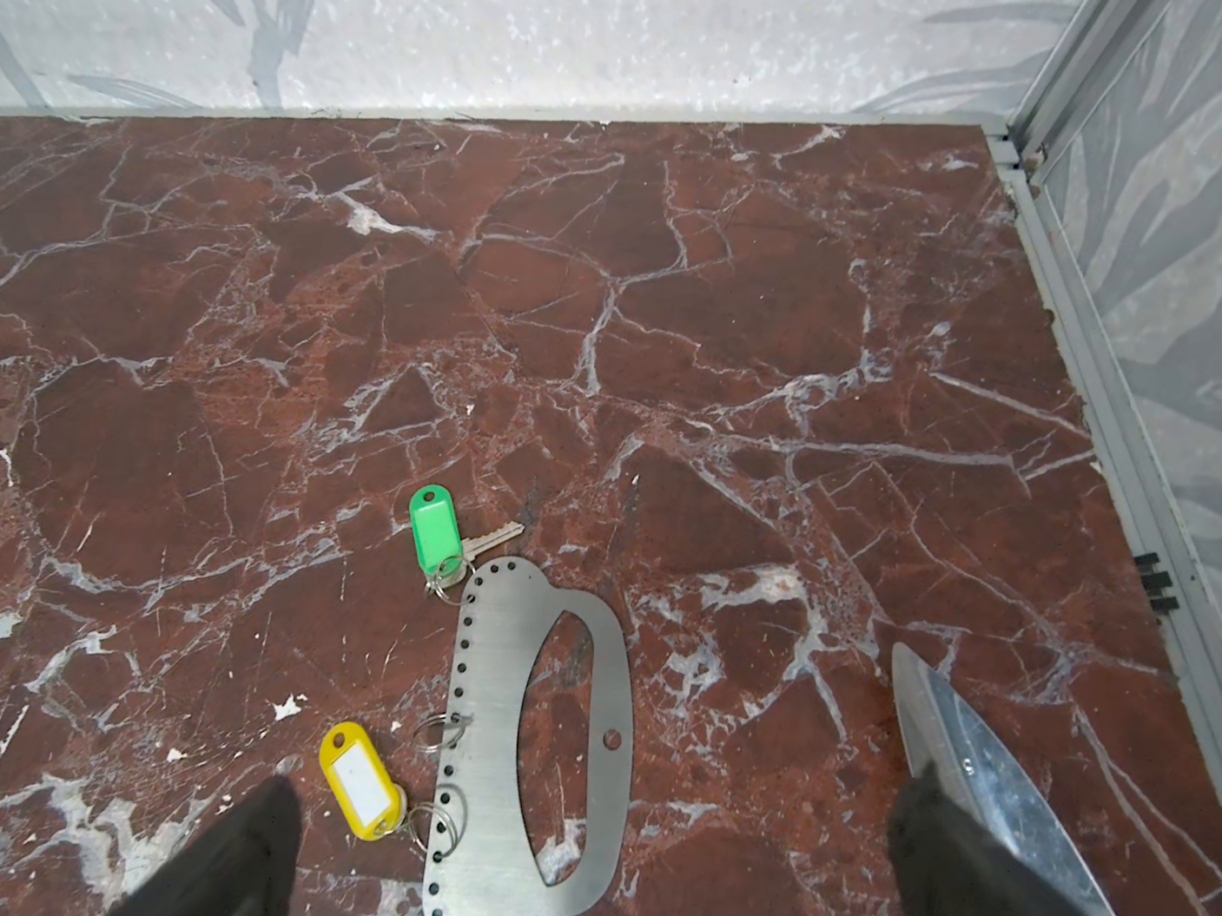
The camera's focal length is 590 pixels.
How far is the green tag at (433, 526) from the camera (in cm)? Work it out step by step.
Real size ~ 4.0 cm
Edges: (425, 487), (442, 561)
Apparent size = sqrt((442 - 425)**2 + (561 - 487)**2) = 76 px
Depth = focal length * real size / apparent size = 590 * 4.0 / 76 = 31.1 cm
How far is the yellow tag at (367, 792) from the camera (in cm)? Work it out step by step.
Real size ~ 5.0 cm
Edges: (334, 727), (388, 834)
Apparent size = sqrt((388 - 334)**2 + (834 - 727)**2) = 120 px
Depth = focal length * real size / apparent size = 590 * 5.0 / 120 = 24.6 cm
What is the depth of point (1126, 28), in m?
0.378
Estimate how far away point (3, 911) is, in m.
0.240
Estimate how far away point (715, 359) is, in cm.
34.6
